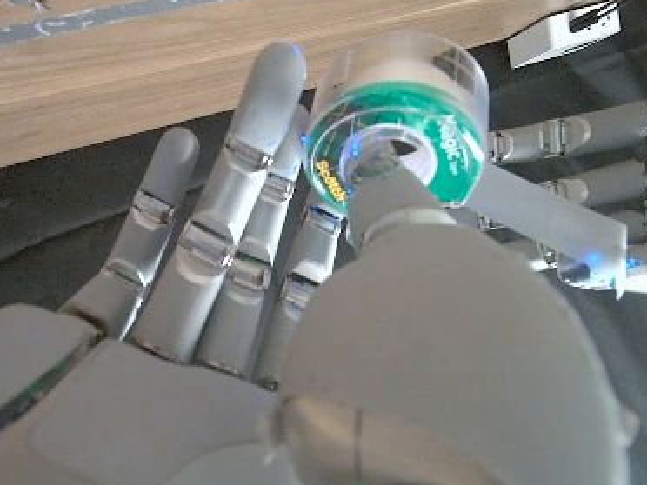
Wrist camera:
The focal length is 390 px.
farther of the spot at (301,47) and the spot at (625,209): spot at (301,47)
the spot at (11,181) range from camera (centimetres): 43.2
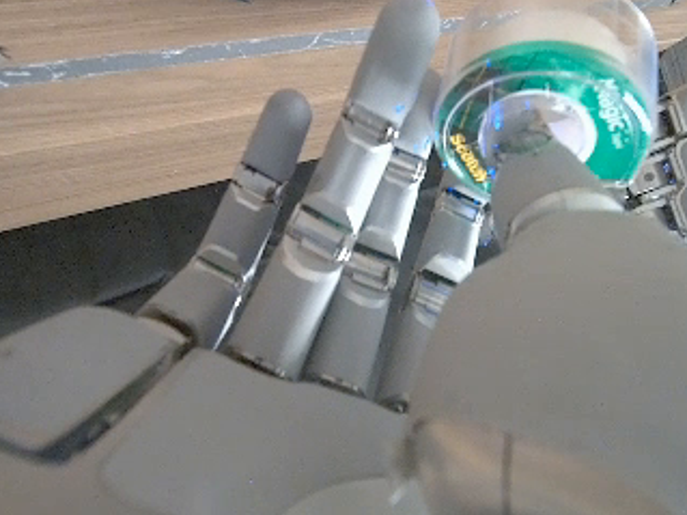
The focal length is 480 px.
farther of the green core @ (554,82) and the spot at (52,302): spot at (52,302)
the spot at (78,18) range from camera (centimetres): 23.6
